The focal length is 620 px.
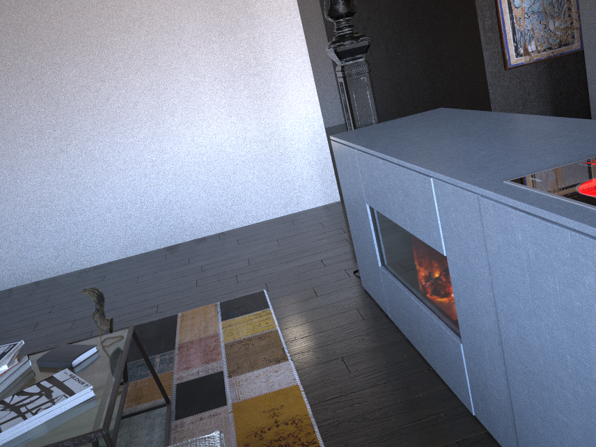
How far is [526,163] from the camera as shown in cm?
161

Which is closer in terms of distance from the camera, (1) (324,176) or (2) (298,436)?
(2) (298,436)

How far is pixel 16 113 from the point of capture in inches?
190

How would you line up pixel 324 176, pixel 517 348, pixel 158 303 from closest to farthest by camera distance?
pixel 517 348
pixel 158 303
pixel 324 176

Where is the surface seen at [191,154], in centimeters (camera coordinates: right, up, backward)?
(-88, 57, -511)

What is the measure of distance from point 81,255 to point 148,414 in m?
2.92

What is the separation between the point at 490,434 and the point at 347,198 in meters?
1.46

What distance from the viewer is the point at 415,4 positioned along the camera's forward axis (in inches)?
257

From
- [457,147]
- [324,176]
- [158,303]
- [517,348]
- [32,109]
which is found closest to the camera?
[517,348]

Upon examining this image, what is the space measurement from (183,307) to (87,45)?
7.84 ft

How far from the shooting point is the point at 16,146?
4876mm

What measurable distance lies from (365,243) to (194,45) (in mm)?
2747

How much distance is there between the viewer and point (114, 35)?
4.82 meters

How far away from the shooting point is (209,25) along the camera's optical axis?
4.92m

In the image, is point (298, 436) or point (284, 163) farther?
point (284, 163)

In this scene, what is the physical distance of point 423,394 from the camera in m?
2.22

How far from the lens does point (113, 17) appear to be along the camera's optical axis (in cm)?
479

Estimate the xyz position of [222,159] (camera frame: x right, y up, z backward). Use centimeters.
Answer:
(-63, 53, -516)

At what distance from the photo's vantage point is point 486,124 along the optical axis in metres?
2.34

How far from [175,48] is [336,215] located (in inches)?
72.8

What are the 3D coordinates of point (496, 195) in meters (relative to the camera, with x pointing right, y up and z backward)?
(0.45, 0.06, -1.41)

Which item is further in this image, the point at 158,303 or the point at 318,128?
the point at 318,128

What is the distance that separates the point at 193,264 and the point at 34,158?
161 cm
